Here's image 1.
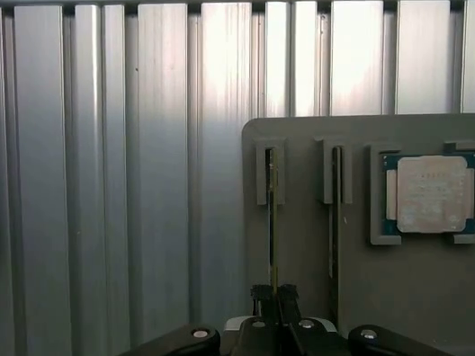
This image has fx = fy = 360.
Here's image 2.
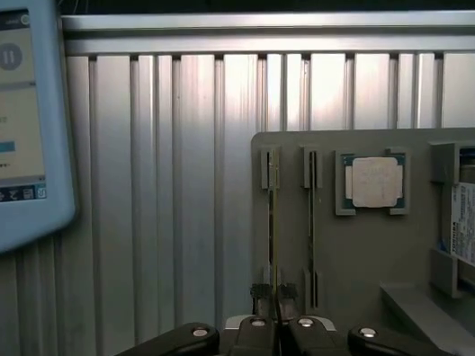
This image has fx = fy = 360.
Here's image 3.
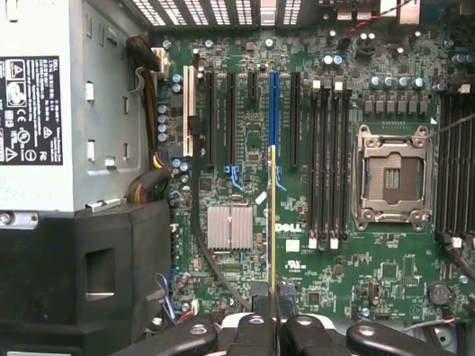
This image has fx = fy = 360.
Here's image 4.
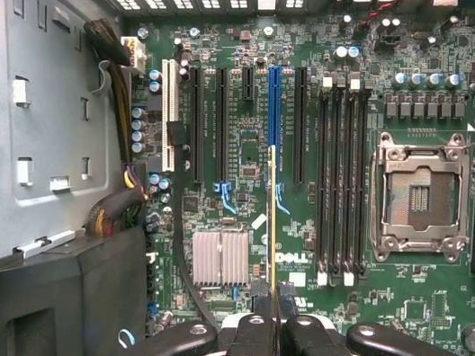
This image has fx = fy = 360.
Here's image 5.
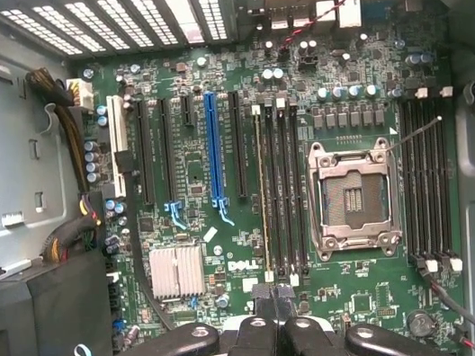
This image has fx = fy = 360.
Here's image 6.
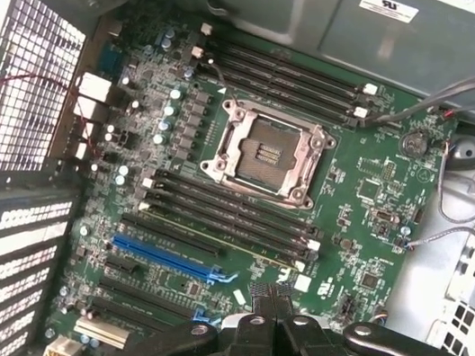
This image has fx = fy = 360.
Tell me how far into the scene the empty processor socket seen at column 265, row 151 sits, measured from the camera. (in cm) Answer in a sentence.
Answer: That's 31cm.
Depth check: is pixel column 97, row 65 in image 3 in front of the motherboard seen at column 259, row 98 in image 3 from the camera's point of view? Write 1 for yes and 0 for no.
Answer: 1
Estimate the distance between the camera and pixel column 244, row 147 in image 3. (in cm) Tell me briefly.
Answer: 35cm.
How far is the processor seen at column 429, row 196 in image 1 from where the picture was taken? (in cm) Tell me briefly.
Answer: About 19cm from the camera.
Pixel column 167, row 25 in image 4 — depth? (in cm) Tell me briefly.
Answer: Somewhere near 29cm.
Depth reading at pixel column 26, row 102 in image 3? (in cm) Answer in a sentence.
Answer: The camera is 22cm from pixel column 26, row 102 in image 3.
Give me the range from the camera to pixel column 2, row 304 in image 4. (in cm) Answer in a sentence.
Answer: I'd say 15cm.
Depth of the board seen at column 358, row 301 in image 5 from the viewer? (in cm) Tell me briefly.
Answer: 31cm, roughly.
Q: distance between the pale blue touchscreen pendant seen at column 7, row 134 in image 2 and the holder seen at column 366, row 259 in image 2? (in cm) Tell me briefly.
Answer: Around 34cm.
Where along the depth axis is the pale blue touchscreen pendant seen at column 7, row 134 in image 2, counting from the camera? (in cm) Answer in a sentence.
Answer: That's 32cm.
